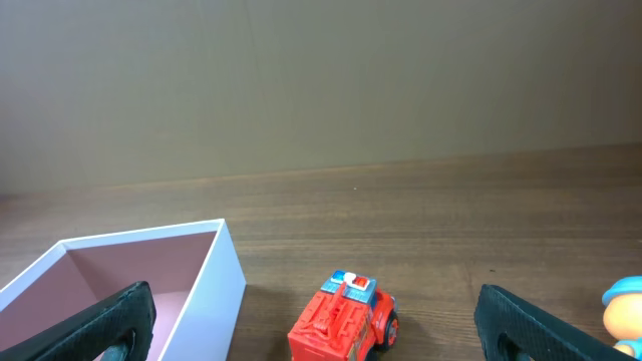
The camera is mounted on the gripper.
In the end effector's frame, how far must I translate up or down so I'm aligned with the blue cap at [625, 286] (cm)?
10.8cm down.
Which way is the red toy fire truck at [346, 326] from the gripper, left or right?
Right.
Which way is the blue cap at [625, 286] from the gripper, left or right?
Right.
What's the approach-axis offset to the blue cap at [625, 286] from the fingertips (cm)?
12.3cm.
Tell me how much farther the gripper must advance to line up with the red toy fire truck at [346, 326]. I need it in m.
0.093m.
